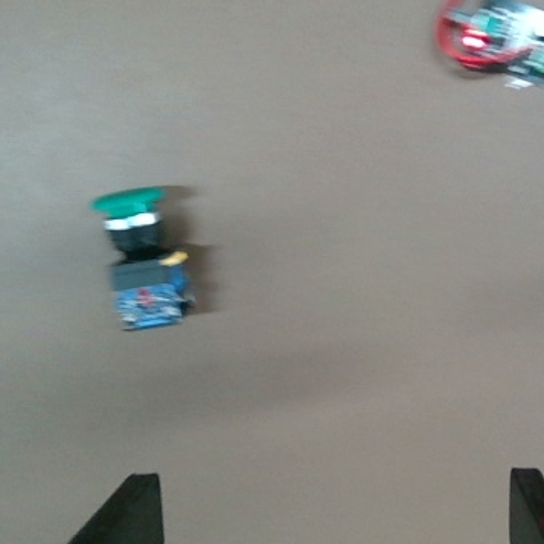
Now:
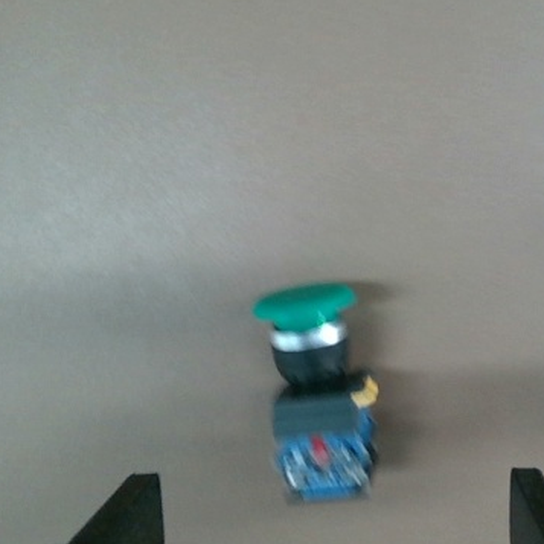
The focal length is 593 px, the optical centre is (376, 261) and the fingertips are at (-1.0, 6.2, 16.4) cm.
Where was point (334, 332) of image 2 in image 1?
[151, 217]
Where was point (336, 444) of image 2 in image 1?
[156, 292]
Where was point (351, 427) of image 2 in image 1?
[167, 281]
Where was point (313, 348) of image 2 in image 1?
[134, 227]
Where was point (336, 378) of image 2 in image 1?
[153, 248]
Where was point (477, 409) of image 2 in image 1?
[256, 268]
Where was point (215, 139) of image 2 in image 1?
[59, 87]
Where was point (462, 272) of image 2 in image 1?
[240, 176]
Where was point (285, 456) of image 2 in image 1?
[120, 300]
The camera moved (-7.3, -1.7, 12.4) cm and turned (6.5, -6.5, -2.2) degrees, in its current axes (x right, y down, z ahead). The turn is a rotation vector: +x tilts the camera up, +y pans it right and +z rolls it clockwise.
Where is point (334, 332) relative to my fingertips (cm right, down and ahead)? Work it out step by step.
Match in image 1: (151, 217)
Lens distortion: small
Corrected for the turn = (151, 217) rotated by (-6.5, 6.5, 2.2) degrees = (226, 278)
Disparity in x = 226 − 334 = -108 px
Pixels from centre = 226 − 376 = -150 px
Depth = (focal length × move right − pixels from centre × move ahead) / disparity = (593 × (-7.3) − (-150) × 12.4) / (-108) = (-4328.9 − (-1860)) / (-108) = -2468.9 / (-108) = 22.9 cm
Right of the camera = (x − centre x) × depth / focal length = (334 − 376) × 22.9 / 593 = -1.6 cm
Down from the camera = (y − centre y) × depth / focal length = (332 − 261) × 22.9 / 593 = 2.7 cm
From the fingertips = (right, down, depth) − fingertips = (-1.6, 2.7, 22.9) − (-1.0, 6.2, 16.4) = (-0.6, -3.5, 6.5) cm
Would the fingertips close on that exact spot? no
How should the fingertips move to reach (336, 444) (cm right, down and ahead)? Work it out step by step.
Match in image 1: (156, 292)
Lens distortion: small
Corrected for the turn = (156, 292) rotated by (-6.5, 6.5, 2.2) degrees = (225, 351)
Disparity in x = 225 − 336 = -111 px
Pixels from centre = 225 − 376 = -151 px
Depth = (focal length × move right − pixels from centre × move ahead) / disparity = (593 × (-7.3) − (-151) × 12.4) / (-111) = (-4328.9 − (-1872.4)) / (-111) = -2456.5 / (-111) = 22.1 cm
Right of the camera = (x − centre x) × depth / focal length = (336 − 376) × 22.1 / 593 = -1.5 cm
Down from the camera = (y − centre y) × depth / focal length = (444 − 261) × 22.1 / 593 = 6.8 cm
From the fingertips = (right, down, depth) − fingertips = (-1.5, 6.8, 22.1) − (-1.0, 6.2, 16.4) = (-0.5, 0.6, 5.7) cm
Would the fingertips close on that exact spot? no
